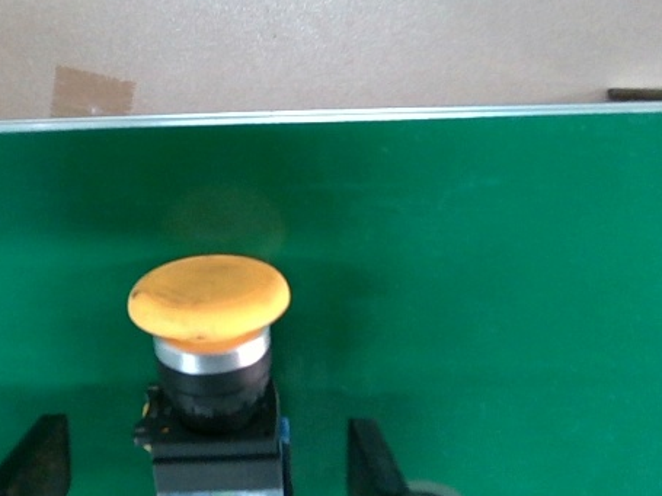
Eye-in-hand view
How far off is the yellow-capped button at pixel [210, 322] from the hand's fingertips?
About 0.056 metres
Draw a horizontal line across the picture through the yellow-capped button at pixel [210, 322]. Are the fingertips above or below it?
Below
